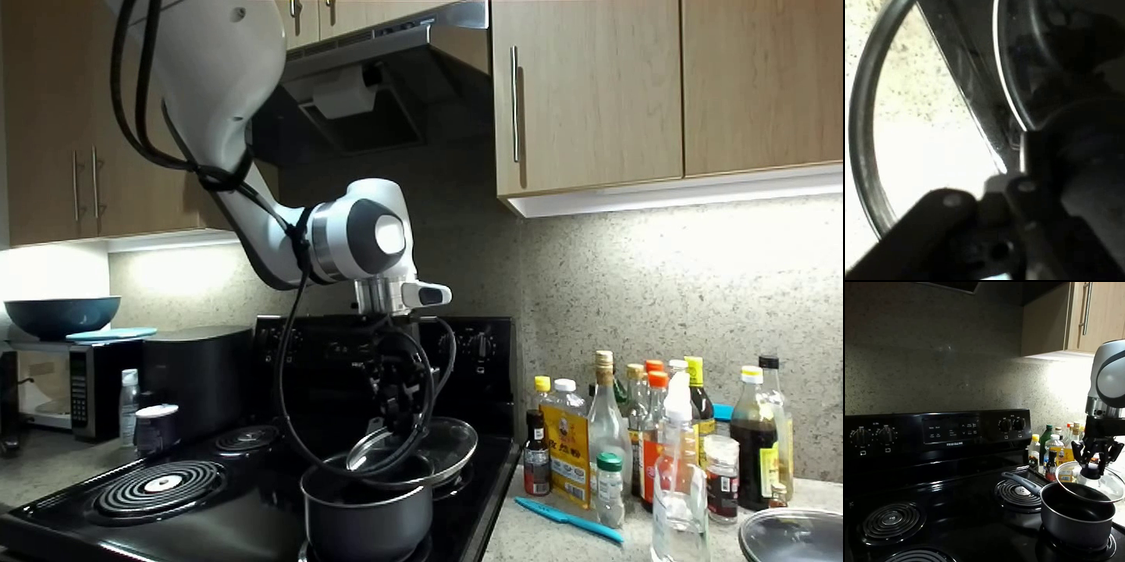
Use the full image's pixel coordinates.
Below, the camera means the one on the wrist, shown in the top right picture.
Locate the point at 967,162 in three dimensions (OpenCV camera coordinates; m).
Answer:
(-0.014, 0.019, 0.421)

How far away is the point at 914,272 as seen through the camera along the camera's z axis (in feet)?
0.319

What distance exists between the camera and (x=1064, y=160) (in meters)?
0.162

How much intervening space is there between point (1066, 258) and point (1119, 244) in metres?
0.074

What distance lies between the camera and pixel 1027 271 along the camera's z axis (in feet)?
0.345

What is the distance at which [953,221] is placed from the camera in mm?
114

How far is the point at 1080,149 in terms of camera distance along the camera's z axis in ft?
0.527

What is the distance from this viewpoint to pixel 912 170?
16.94 inches

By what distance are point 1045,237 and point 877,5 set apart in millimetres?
302

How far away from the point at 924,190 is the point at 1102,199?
0.296 m

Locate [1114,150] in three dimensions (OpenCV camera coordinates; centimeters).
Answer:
(4.2, 0.3, 15.8)

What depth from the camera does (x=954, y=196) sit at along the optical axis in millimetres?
123

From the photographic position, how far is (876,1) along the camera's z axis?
1.182 feet

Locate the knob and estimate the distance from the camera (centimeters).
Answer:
(1121, 204), 15.7 centimeters
